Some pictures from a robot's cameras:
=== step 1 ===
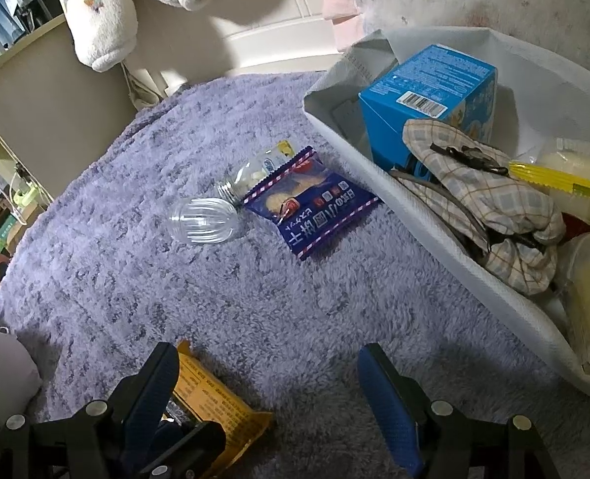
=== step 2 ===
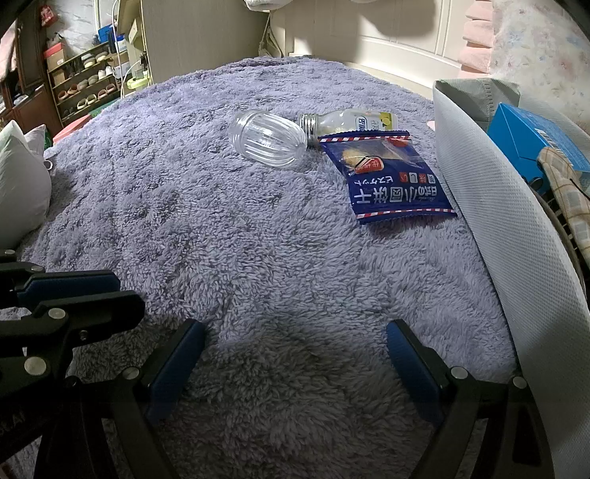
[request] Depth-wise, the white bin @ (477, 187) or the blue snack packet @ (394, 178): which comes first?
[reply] The white bin
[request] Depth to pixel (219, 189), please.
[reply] 0.159 m
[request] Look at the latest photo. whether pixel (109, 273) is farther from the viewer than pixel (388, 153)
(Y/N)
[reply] N
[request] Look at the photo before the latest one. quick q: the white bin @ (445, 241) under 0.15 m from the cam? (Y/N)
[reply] Y
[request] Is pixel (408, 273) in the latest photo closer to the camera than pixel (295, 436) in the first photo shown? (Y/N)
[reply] Y
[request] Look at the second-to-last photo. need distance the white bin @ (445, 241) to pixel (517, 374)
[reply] 0.089 m
